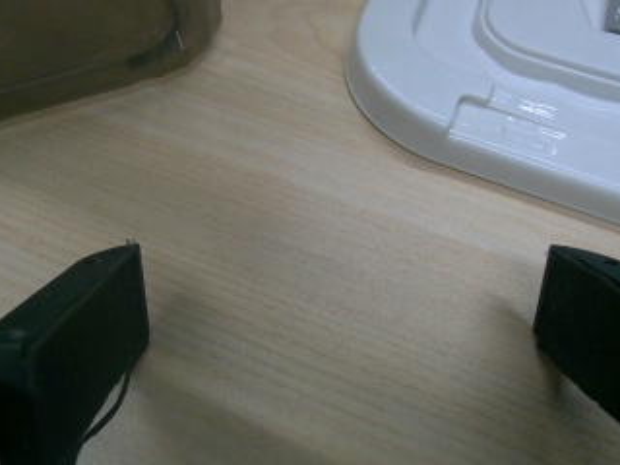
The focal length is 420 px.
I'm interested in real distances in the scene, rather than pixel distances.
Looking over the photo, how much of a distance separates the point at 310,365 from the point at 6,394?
0.197ft

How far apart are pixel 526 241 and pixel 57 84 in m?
0.144

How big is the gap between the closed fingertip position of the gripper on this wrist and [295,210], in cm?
1.7

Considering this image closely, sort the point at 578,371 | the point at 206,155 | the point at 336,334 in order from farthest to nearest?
the point at 206,155, the point at 336,334, the point at 578,371

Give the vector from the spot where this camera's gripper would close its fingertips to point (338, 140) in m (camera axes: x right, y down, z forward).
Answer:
(0.002, -0.034, 0.014)

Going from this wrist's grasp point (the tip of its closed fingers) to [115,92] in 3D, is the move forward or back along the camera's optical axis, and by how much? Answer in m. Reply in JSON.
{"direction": "forward", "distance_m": 0.023}

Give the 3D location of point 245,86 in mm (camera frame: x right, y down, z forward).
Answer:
(-21, -48, 136)

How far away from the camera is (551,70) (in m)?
0.126

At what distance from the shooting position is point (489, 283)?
10.6cm

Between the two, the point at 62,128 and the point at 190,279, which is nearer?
the point at 190,279

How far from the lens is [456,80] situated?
0.399 feet

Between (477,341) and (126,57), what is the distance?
12.9 centimetres

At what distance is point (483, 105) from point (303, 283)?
2.80 inches

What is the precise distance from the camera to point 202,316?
10.2 cm

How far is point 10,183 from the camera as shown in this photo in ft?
0.390

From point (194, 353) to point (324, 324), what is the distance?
1.23 inches

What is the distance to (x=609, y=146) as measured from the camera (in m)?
0.115

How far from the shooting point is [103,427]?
90 millimetres

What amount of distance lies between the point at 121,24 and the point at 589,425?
0.517 ft

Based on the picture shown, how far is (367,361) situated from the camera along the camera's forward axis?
98 mm

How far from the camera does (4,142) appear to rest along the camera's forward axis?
126mm

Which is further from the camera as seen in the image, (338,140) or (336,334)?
(338,140)

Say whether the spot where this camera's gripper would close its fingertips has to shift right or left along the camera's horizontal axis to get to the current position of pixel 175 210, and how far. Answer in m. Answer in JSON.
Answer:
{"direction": "left", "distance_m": 0.044}

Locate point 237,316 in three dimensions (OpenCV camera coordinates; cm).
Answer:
(-1.8, 2.0, 10.2)

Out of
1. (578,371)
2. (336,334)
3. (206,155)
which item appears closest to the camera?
(578,371)

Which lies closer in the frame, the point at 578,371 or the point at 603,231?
the point at 578,371

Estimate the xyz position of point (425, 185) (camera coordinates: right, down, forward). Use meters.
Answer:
(0.032, -0.013, 0.119)
